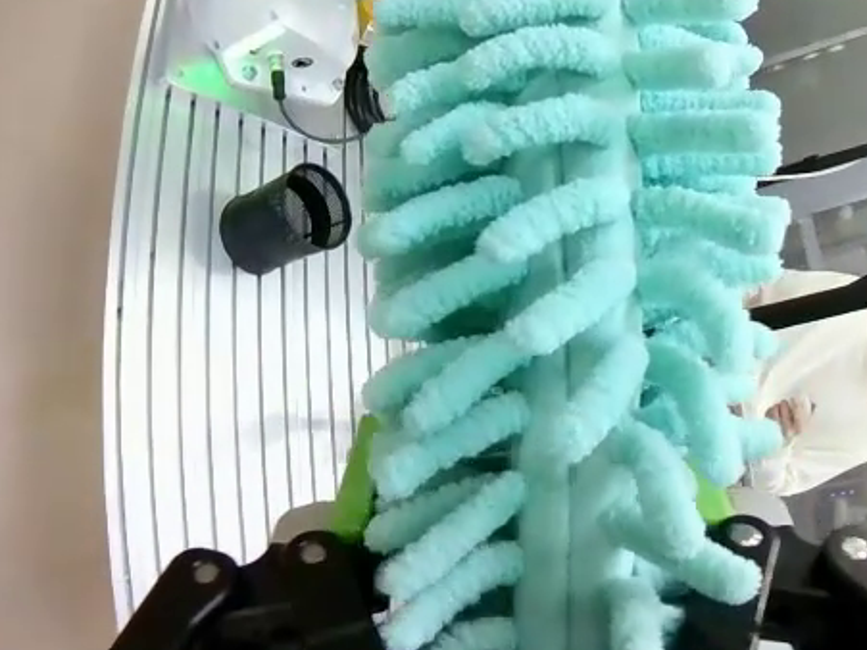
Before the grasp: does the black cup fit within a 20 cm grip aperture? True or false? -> True.
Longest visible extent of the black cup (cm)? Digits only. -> 12.5
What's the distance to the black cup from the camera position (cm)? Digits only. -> 62.6
